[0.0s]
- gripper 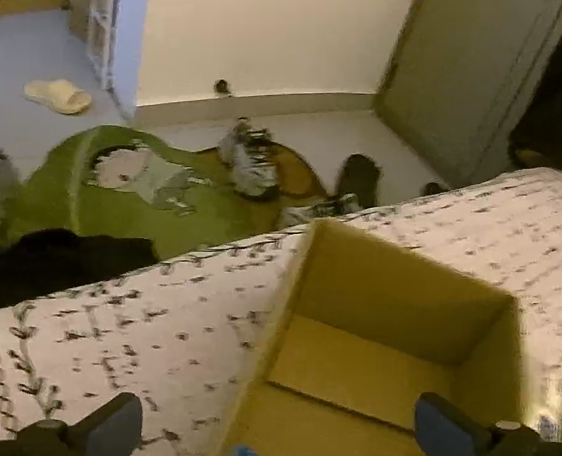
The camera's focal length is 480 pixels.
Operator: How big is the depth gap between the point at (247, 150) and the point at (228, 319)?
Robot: 824 mm.
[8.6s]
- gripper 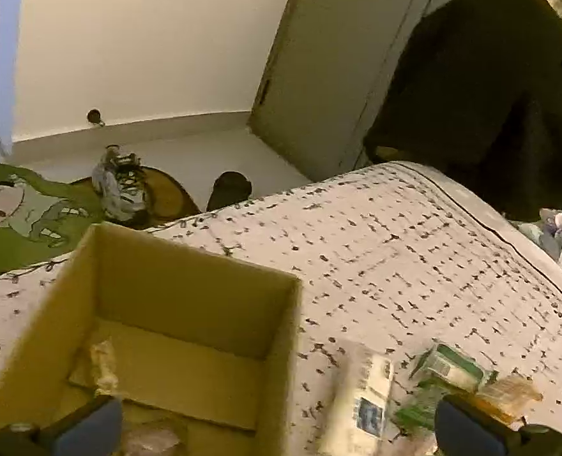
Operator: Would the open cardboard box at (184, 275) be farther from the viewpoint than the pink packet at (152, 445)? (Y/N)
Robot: Y.
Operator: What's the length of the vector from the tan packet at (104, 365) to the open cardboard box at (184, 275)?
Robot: 85 mm.
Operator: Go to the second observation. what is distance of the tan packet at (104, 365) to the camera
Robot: 305 mm.
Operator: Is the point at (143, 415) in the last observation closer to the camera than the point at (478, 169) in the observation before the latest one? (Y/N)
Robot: Y.
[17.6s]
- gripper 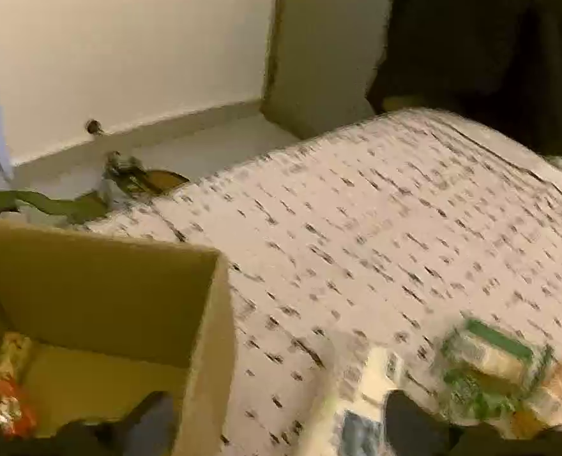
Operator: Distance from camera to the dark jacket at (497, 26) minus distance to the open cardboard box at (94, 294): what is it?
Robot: 295 mm.
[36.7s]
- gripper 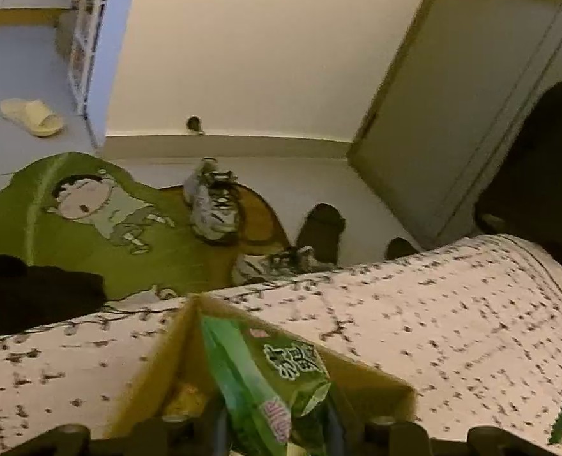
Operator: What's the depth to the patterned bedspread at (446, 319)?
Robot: 487 mm.
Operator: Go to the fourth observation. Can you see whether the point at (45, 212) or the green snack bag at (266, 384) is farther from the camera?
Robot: The point at (45, 212).
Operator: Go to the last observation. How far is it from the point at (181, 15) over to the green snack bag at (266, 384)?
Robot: 1201 mm.
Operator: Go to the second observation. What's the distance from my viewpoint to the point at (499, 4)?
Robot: 686 mm.
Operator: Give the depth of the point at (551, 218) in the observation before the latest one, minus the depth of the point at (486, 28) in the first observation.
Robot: -843 mm.
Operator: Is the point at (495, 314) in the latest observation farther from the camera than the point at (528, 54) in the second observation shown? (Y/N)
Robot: N.
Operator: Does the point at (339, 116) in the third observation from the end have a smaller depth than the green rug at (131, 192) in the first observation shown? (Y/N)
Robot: N.
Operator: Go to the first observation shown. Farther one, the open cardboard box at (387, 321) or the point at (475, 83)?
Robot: The point at (475, 83).
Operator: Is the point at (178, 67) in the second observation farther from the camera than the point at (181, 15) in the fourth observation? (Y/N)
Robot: Y.
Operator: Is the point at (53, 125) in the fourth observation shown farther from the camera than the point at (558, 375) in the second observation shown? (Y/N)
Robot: Y.
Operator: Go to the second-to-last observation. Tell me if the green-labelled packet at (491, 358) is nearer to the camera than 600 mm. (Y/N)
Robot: Y.
